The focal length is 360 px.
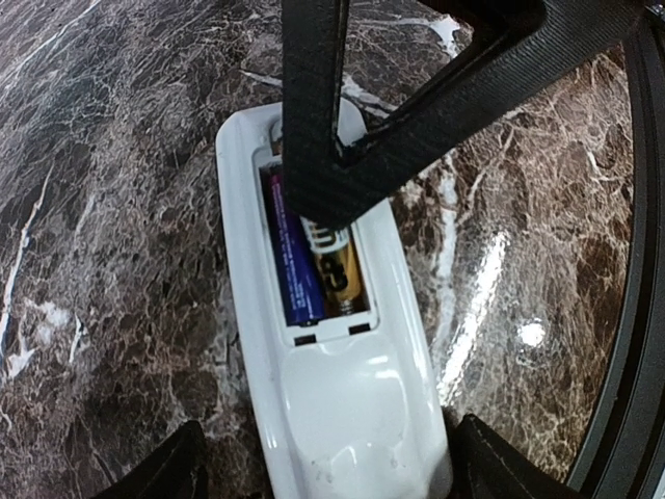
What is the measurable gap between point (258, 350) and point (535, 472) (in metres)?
0.07

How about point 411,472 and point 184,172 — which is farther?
point 184,172

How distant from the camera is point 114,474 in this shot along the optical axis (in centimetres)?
9.1

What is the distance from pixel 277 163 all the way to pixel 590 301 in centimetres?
12.0

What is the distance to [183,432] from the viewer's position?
81 mm

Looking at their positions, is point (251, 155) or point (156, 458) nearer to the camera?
point (156, 458)

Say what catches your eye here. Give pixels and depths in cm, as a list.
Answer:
- blue battery [292, 261]: 9.1 cm
- white remote control [343, 395]: 8.0 cm

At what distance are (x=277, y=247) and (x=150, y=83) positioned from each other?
0.11m

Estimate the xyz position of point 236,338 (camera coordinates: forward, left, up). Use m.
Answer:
(0.105, 0.027, -0.027)

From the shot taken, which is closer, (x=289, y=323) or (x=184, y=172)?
(x=289, y=323)

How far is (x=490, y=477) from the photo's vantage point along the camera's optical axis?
0.220 ft

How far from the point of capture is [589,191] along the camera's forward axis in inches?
4.63

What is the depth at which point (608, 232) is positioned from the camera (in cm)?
11.3

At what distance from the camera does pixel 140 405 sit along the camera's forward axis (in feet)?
0.32

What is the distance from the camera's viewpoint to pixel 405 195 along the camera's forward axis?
4.64 inches

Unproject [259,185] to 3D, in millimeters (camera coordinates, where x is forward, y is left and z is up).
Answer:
(98, 18, 18)

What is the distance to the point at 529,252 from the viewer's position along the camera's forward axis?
0.11 meters

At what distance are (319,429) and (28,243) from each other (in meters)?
0.14
